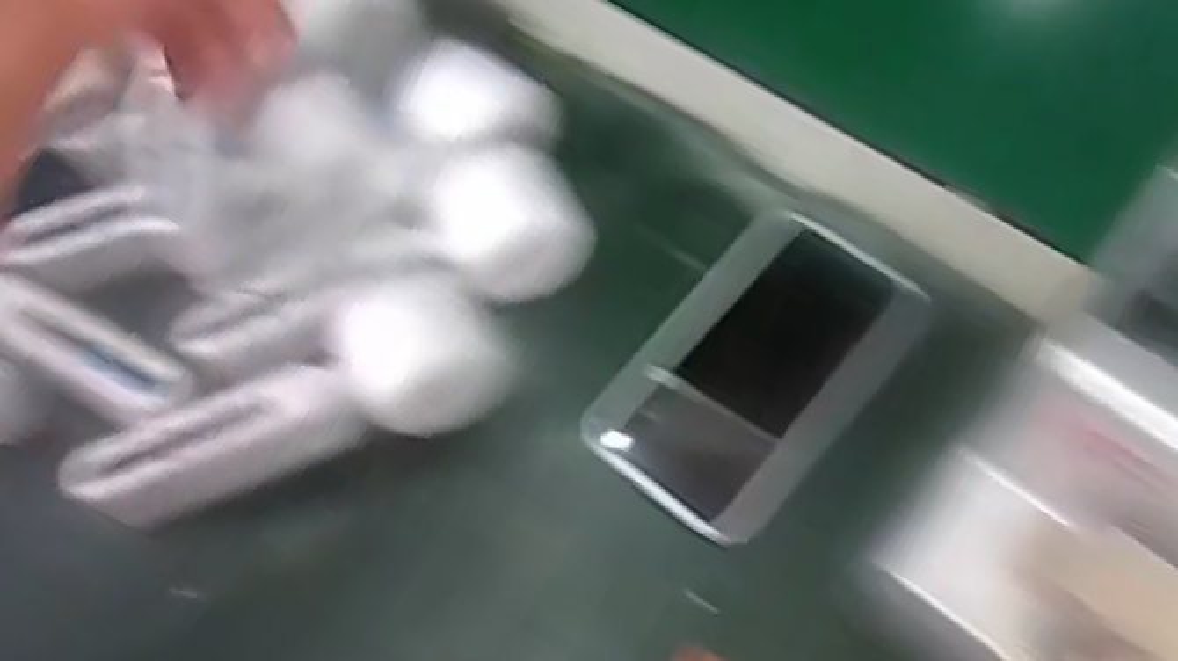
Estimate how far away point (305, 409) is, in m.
0.417
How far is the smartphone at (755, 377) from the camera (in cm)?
46.3
